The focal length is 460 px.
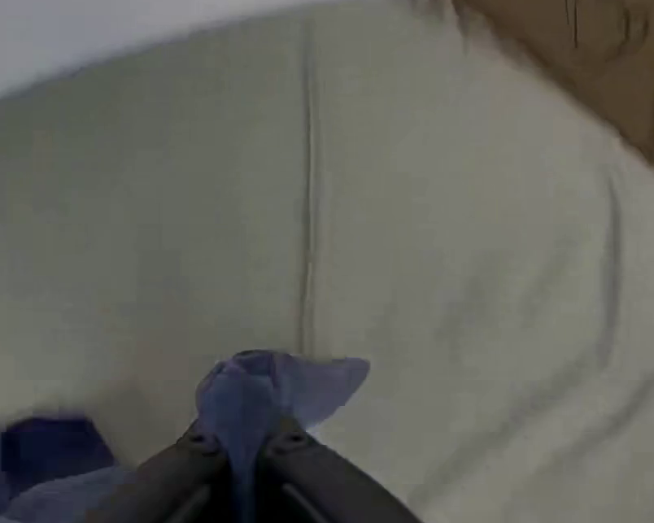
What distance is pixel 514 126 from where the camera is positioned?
0.470 m

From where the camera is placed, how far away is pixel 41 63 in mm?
693

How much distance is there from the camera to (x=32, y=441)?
28.6 cm

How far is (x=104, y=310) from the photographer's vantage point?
1.195 ft

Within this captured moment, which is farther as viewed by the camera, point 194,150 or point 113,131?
point 113,131

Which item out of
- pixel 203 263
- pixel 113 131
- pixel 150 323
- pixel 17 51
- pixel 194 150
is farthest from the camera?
pixel 17 51

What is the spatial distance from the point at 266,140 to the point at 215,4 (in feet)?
1.376

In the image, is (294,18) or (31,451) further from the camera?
(294,18)

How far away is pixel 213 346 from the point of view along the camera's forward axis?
0.338 metres

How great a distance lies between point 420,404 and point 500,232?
167mm

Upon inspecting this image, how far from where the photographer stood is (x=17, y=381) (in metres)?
0.324

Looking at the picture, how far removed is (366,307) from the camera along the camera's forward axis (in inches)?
13.74

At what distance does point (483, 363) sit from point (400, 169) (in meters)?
0.207

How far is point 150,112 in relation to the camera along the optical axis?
554 millimetres

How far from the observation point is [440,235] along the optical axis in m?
0.386

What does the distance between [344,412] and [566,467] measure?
0.154m

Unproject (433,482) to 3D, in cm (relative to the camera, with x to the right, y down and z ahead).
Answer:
(7.0, 13.6, 26.6)

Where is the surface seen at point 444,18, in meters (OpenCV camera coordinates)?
(0.197, -0.370, 0.647)

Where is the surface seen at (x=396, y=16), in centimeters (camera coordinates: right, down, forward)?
(12.3, -38.1, 66.4)

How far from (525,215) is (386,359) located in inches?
7.30

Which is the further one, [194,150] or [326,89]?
[326,89]

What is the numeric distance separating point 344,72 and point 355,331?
369mm

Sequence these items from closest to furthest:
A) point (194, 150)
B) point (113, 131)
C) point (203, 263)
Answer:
point (203, 263) < point (194, 150) < point (113, 131)
